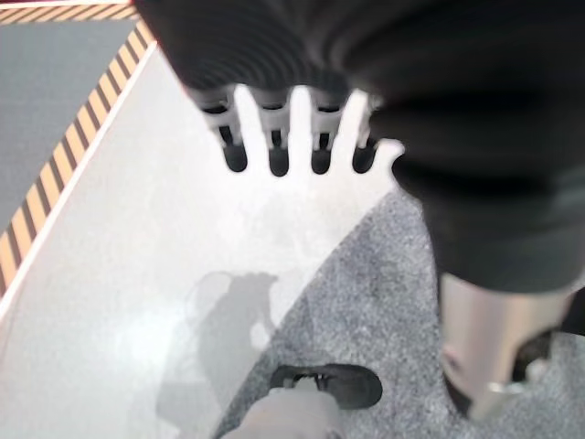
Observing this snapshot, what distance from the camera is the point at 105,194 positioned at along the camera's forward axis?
0.70m

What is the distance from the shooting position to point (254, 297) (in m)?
0.60

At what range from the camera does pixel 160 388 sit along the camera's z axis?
548mm

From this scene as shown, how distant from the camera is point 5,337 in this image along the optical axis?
58.8cm

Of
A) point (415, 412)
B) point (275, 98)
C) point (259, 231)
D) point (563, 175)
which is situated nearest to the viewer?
point (563, 175)

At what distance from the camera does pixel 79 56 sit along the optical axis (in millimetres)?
863

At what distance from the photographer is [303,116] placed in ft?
2.53

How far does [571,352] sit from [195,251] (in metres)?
0.79

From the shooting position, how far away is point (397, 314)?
0.58 meters

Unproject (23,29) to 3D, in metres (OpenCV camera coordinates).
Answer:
(-0.884, -0.668, 0.896)

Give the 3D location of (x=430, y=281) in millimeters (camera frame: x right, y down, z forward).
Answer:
(278, 93, 607)

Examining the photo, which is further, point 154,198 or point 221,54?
point 154,198

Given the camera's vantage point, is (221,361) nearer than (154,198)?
Yes

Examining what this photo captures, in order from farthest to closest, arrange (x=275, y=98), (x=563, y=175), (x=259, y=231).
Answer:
(x=259, y=231) > (x=275, y=98) > (x=563, y=175)

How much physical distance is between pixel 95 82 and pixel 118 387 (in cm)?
82.0

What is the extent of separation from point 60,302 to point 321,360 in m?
0.56

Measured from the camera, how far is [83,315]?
598mm

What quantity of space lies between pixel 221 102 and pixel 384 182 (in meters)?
0.65

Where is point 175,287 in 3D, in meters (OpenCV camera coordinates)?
(-0.264, 0.107, 0.613)

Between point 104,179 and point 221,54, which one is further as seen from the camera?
point 104,179

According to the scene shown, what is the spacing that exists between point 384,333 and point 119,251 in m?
0.60

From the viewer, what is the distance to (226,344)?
571 mm

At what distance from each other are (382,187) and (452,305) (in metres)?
0.65
